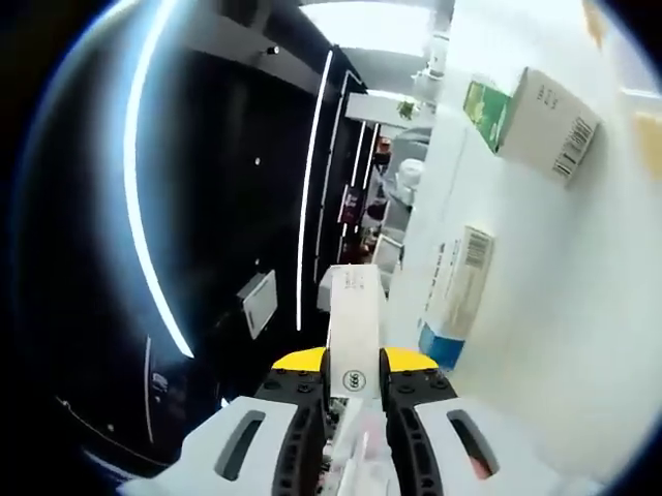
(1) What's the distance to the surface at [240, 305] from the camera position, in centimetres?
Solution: 284.8 centimetres
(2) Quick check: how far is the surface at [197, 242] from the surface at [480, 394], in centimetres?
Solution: 267.2 centimetres
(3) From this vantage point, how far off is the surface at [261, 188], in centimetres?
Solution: 289.8 centimetres
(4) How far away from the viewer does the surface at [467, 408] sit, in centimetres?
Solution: 5.0 centimetres
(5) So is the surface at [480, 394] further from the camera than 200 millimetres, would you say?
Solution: No
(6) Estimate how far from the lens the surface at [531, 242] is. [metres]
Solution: 0.111 metres
